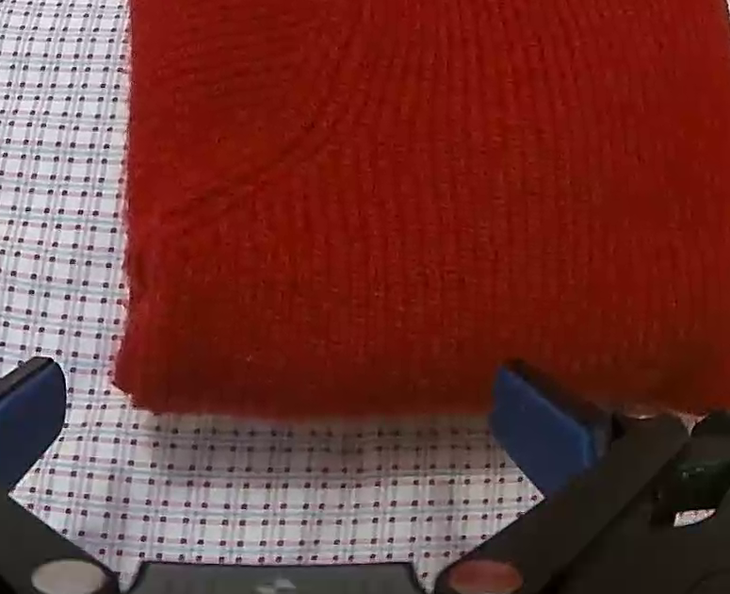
Work out how far the red knit garment at (432, 123) is from the camera's viewpoint. Report lengths in centimetres. Just the number.

19.5

How far away from the viewer does the spot at pixel (619, 324) sit? Report lengths in centimetres. Just the number.

19.5

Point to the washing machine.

washing machine not visible

